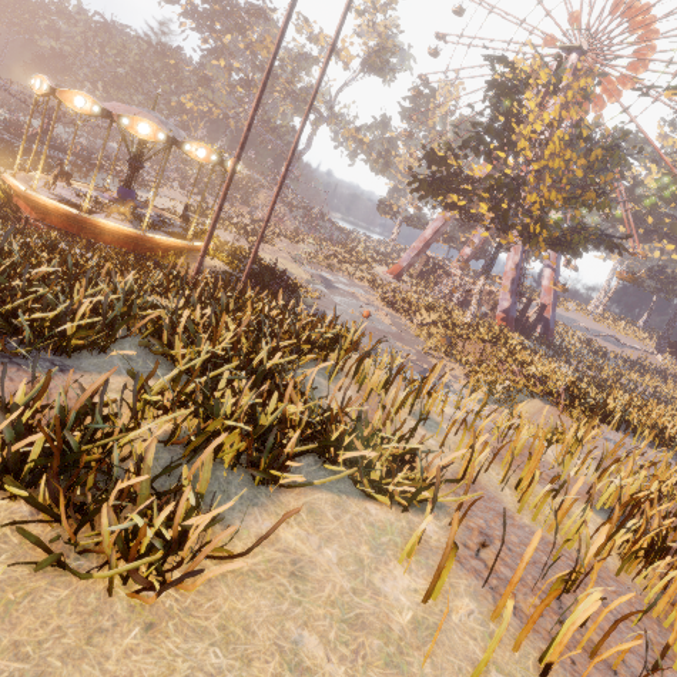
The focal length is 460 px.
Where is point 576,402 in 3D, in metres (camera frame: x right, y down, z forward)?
(9.38, 2.44, 17.70)

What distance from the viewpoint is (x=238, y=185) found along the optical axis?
60.3 meters

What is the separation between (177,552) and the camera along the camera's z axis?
4493mm

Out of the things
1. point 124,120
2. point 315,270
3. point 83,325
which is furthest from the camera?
point 315,270

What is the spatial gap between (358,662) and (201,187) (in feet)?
180

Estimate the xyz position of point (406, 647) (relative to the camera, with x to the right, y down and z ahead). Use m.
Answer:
(0.71, 3.06, 4.88)

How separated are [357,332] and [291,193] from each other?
58311 millimetres

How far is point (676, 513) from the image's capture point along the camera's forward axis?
10.1 metres

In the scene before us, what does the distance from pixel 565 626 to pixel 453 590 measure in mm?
1262

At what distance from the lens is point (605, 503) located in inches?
405

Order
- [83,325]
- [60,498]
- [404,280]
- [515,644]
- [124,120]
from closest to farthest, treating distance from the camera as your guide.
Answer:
[60,498]
[515,644]
[83,325]
[124,120]
[404,280]

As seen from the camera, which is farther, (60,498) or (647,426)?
(647,426)

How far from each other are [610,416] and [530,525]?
37.5ft

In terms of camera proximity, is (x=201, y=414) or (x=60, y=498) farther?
(x=201, y=414)

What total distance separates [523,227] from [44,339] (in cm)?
2473

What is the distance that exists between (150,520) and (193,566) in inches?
26.8

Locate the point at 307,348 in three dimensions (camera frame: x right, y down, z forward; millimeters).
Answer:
(-735, 184, 11300)

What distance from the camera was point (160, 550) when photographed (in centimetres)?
447

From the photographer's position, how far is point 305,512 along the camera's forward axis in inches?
243

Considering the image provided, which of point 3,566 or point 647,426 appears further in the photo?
point 647,426

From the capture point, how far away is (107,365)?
761 cm

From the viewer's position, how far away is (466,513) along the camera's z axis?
6.98 metres

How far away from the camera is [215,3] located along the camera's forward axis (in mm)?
47267
